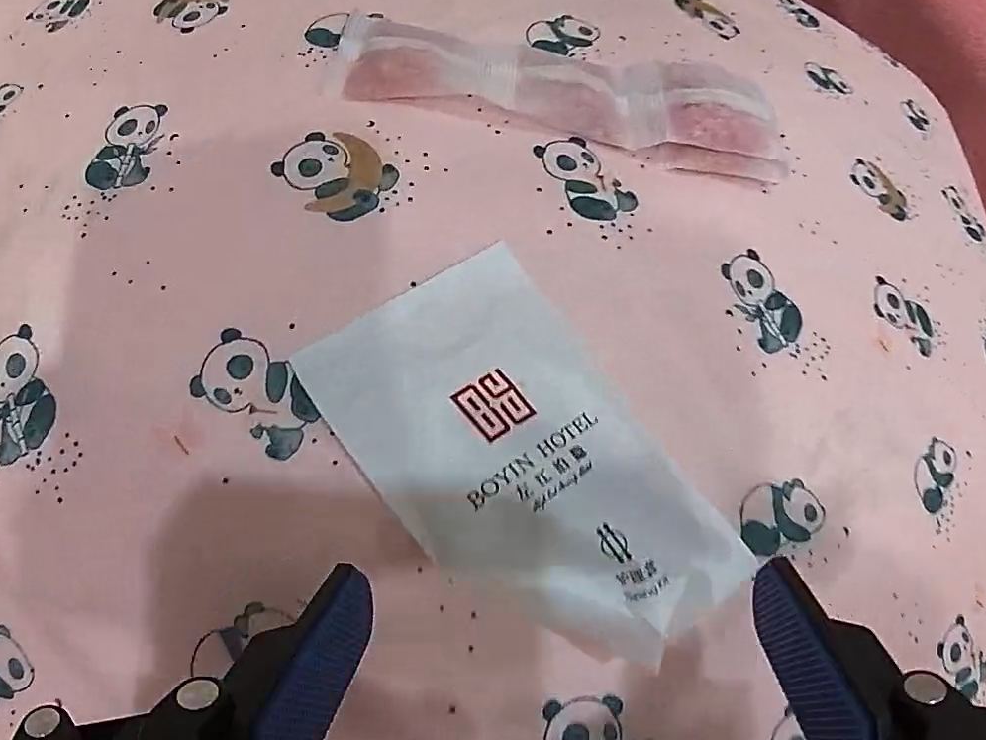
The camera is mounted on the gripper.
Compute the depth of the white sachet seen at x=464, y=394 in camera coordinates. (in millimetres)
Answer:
150 millimetres
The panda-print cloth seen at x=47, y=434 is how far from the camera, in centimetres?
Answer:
11.3 centimetres
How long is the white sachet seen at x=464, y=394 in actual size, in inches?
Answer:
4.4 inches
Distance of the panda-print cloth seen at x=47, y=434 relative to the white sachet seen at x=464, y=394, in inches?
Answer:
4.4 inches
